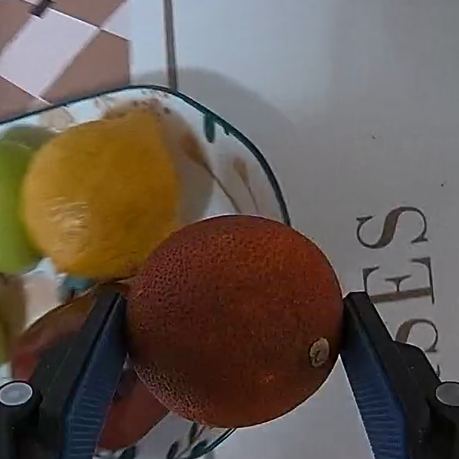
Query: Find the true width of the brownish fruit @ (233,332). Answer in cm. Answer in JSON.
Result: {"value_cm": 5.0}
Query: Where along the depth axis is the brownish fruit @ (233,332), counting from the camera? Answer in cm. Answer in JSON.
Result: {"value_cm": 9.8}
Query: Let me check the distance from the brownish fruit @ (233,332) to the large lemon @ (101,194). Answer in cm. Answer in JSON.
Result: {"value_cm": 7.4}
